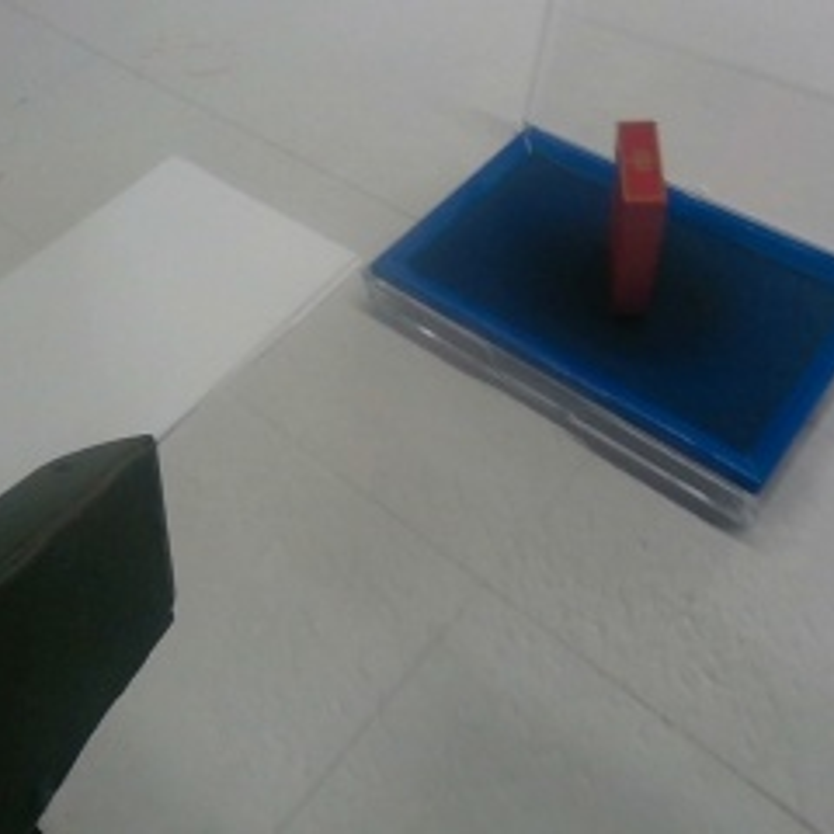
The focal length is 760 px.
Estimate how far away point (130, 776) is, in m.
0.175
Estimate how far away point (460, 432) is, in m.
0.220
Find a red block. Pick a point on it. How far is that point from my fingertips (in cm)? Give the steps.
Where the fingertips would meet: pixel (530, 460), depth ≈ 11.2 cm
Red block: pixel (637, 206), depth ≈ 18.4 cm
Ahead = object depth − fingertip depth = 18.4 − 11.2 = 7.2 cm
Right of the fingertips ≈ 3.2 cm
Down from the fingertips ≈ -5.8 cm
Straight-line distance = √(ahead² + right² + down²) = √(7.2² + 3.2² + (-5.8)²) = 9.8 cm
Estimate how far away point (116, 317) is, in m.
0.257
